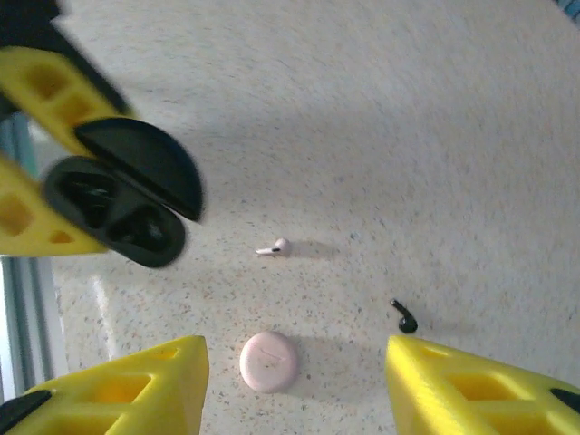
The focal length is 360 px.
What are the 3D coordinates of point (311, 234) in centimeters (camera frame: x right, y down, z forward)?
(2.0, 1.3, 35.4)

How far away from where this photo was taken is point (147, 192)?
0.12m

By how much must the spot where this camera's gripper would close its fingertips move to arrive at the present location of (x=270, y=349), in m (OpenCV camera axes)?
(-0.019, 0.071, 0.200)

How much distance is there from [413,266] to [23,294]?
14.58 inches

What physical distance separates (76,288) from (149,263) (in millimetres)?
265

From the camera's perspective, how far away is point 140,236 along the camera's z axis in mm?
117

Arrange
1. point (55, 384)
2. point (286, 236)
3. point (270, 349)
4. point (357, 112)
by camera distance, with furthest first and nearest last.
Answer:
1. point (357, 112)
2. point (286, 236)
3. point (270, 349)
4. point (55, 384)

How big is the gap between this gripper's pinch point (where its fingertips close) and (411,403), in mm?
31

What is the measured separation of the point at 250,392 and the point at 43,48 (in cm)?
27.8

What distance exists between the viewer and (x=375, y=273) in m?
0.34

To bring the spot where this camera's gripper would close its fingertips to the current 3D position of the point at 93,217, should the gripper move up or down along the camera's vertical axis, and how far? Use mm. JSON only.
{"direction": "up", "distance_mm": 36}

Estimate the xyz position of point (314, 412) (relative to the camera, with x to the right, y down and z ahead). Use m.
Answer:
(0.019, 0.160, 0.294)

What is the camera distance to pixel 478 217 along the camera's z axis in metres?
0.37

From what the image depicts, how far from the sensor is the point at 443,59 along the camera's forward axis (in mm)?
449

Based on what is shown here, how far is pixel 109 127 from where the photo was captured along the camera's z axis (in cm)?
10.4

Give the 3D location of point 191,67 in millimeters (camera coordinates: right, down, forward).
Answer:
(-122, -187, 430)

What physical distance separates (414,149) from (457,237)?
10.8 centimetres

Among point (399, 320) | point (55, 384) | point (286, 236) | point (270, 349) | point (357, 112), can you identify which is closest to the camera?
point (55, 384)

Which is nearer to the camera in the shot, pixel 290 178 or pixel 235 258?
pixel 235 258

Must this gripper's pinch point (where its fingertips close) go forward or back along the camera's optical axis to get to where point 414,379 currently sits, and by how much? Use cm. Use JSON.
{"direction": "back", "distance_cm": 2.1}

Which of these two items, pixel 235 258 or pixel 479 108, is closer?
pixel 235 258

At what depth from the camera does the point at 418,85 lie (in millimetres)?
431

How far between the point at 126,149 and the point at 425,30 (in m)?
0.49

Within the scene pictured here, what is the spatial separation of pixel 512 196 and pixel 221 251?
0.31 metres

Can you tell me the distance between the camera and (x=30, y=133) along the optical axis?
38.8cm

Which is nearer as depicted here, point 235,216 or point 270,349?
point 270,349

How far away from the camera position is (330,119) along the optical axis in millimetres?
408
